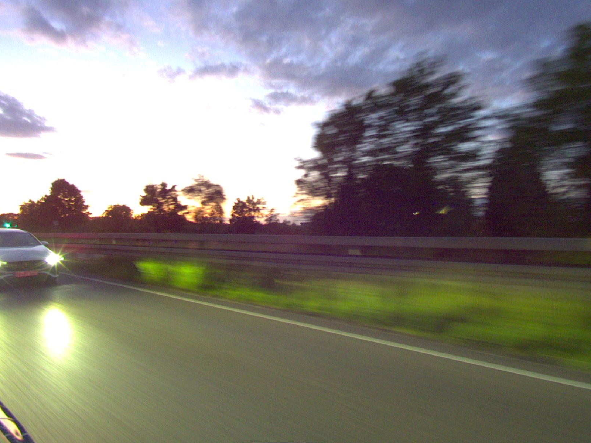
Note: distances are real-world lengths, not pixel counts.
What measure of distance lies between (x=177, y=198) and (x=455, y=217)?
27675mm

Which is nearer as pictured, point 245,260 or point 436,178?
point 245,260

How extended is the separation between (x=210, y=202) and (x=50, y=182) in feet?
192

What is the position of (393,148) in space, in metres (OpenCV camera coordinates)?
(5.28, -3.84, 20.09)

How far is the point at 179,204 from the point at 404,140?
24819 mm

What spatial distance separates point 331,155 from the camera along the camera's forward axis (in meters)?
22.9

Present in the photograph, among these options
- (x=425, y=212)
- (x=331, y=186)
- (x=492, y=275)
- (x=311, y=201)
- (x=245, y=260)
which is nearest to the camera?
(x=492, y=275)

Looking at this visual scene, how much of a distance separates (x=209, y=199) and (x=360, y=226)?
1544 centimetres

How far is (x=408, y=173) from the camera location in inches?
788

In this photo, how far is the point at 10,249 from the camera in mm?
10343

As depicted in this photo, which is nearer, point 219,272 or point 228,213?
point 219,272

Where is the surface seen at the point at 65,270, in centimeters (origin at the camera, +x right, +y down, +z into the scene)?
(-804, 166, 1261)

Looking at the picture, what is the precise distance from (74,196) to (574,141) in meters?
80.7

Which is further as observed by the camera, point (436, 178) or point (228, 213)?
point (228, 213)

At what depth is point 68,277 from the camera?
10.5 metres

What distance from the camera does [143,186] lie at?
1494 inches

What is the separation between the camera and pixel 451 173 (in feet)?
64.9

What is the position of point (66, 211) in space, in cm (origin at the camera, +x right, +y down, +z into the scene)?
(-4494, -186, 7090)

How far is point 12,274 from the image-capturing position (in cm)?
996

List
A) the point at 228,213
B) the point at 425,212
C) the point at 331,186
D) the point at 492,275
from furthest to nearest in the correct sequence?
the point at 228,213 > the point at 331,186 > the point at 425,212 > the point at 492,275

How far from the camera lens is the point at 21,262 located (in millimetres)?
10171

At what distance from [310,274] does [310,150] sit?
18.3 metres

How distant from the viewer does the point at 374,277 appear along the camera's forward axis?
7.79 meters
